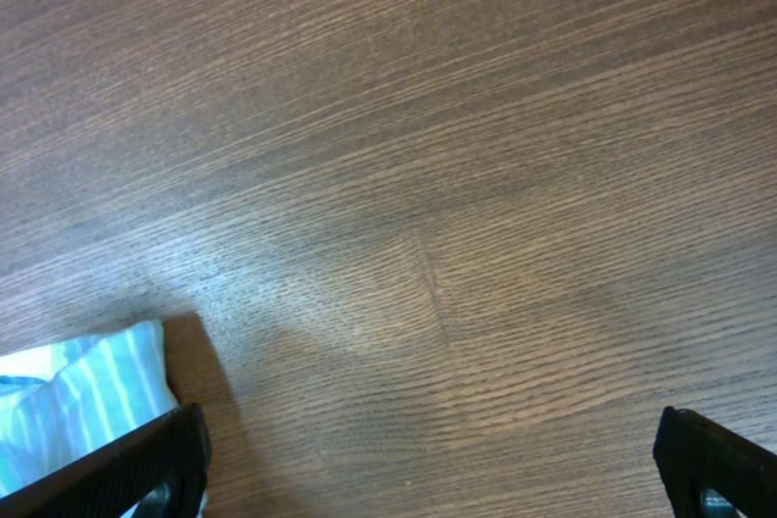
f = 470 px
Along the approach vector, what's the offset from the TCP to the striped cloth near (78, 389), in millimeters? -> 121 millimeters
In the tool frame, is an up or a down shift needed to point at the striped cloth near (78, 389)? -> down
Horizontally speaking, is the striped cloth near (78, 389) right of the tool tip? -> no
